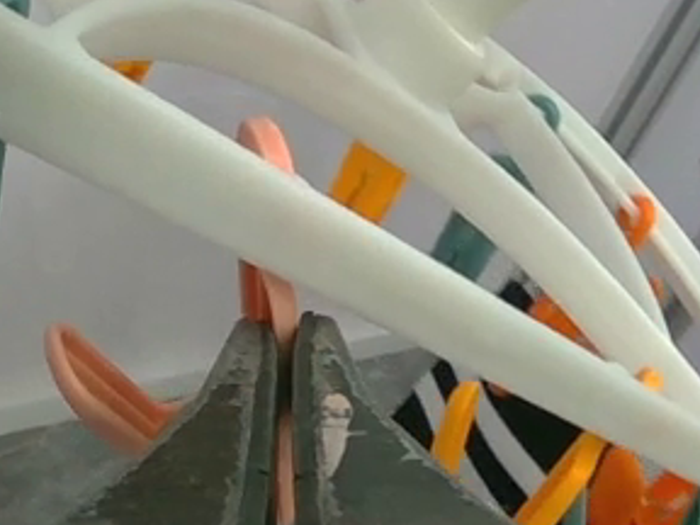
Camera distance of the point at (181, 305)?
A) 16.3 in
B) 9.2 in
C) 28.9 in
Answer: C
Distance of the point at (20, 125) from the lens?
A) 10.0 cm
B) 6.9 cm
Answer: A
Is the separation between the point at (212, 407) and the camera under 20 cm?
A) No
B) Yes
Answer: B
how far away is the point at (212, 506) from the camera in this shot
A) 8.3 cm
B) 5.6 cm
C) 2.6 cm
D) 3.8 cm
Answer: A
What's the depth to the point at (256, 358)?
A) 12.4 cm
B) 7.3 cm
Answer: A
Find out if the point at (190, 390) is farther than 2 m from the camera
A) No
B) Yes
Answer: A
